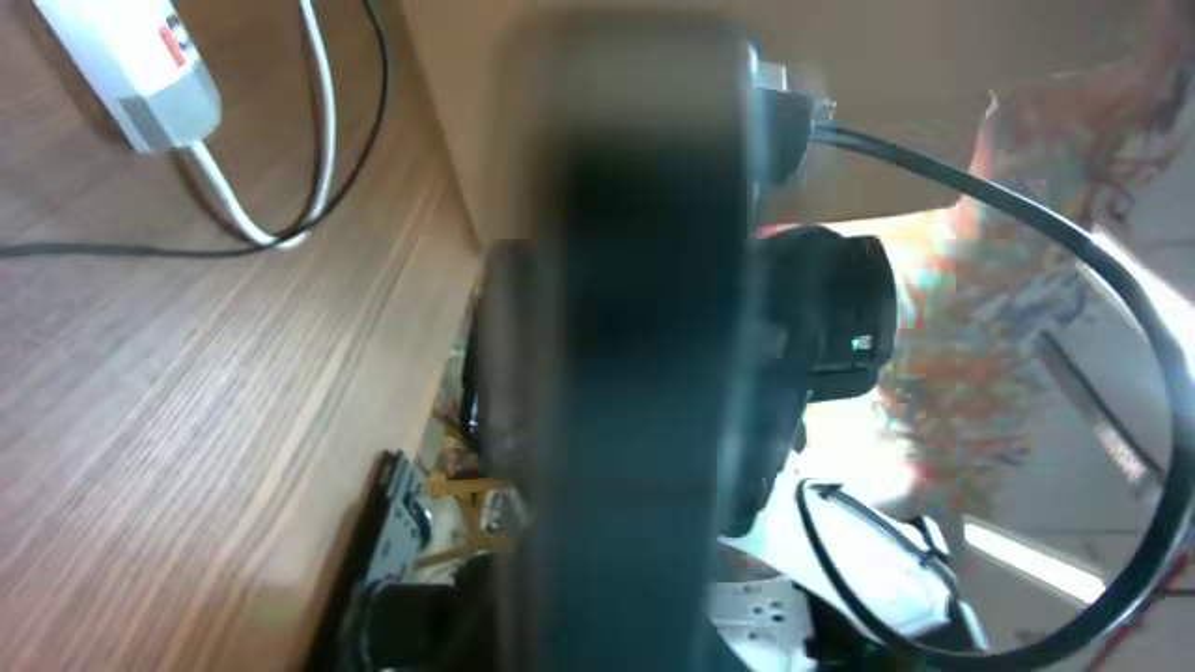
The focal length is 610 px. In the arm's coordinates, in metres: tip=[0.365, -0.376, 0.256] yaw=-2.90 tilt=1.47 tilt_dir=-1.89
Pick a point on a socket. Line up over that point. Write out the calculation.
Socket: at (140, 56)
Going straight down, the gripper lands: left of the image
Gap right in the image ≈ 0.038 m
Gap up in the image ≈ 0.253 m
Image right, in the arm's axes = (cos(yaw), sin(yaw)) = (cos(-2.90), sin(-2.90)) = (-0.971, -0.239)
Image up, in the arm's axes = (-sin(yaw), cos(yaw)) = (0.239, -0.971)
Move = gap right × image right + gap up × image up = 0.038 × (-0.971, -0.239) + 0.253 × (0.239, -0.971) = (0.024, -0.255) m
Goal = tip + move = (0.365, -0.376) + (0.024, -0.255) = (0.389, -0.631) m
Distance to move = √(0.024² + (-0.255)²) = 0.256 m
Lined up already (within 0.02 m)? 0.256 ≥ 0.02, so no
